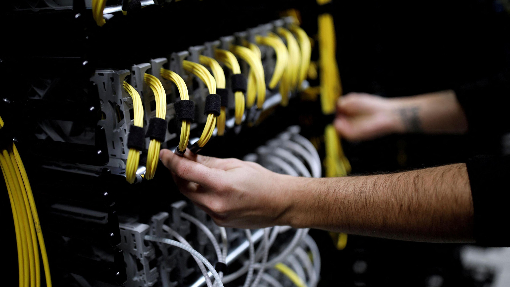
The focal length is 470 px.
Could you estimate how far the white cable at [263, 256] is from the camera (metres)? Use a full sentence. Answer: The white cable at [263, 256] appears at a camera distance of 0.635 m.
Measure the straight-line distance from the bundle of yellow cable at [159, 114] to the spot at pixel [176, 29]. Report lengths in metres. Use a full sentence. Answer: Taking depth into account, the bundle of yellow cable at [159, 114] and the spot at pixel [176, 29] are 0.155 m apart.
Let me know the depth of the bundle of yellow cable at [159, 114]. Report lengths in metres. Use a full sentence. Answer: The bundle of yellow cable at [159, 114] lies at roughly 0.474 m from the camera.
